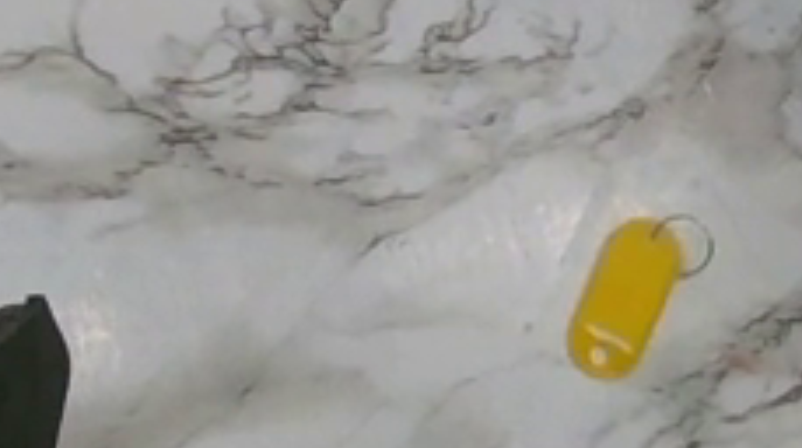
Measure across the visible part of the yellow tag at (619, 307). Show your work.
Actual size ~ 5.0 cm
Endpoints: (587, 373), (662, 222)
Apparent size = sqrt((662 - 587)**2 + (373 - 222)**2) = 169 px
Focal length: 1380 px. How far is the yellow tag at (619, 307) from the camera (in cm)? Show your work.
Depth = focal length * actual size / apparent size = 1380 * 5.0 / 169 = 40.8 cm
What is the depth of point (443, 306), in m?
0.380
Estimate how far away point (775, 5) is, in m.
0.436
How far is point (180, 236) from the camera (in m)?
0.365
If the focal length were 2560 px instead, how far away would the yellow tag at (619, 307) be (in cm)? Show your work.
Depth = focal length * actual size / apparent size = 2560 * 5.0 / 169 = 75.7 cm
